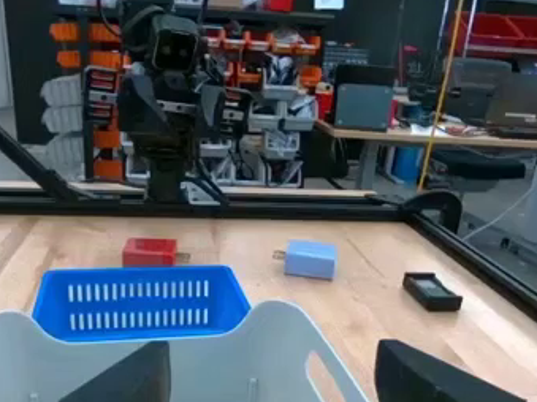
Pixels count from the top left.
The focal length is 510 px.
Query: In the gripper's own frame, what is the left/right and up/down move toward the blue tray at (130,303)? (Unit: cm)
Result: Left: 8.7 cm, then down: 11.5 cm.
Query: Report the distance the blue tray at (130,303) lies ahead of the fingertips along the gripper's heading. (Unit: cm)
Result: 29.3 cm.
